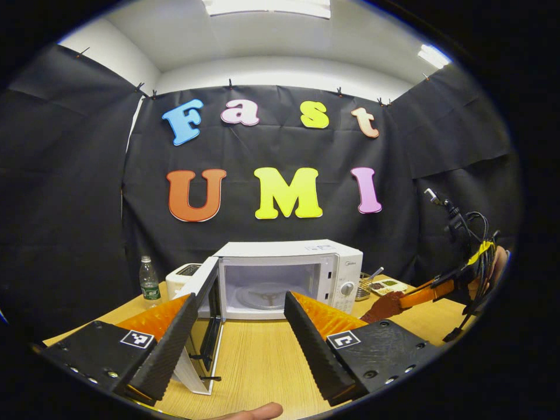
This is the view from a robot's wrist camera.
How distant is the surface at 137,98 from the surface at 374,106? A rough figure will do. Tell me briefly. It comes to 1.67 m.
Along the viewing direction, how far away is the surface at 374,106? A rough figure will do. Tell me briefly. I'd say 1.10 m.
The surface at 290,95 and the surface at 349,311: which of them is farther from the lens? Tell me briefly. I'd go with the surface at 290,95.
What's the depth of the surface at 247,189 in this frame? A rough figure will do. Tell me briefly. I'd estimate 0.88 m.
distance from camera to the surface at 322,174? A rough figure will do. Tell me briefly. Close to 0.95 m.
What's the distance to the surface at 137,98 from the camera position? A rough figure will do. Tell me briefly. The depth is 0.71 m.
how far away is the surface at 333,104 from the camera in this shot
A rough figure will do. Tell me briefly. I'd say 1.04 m.
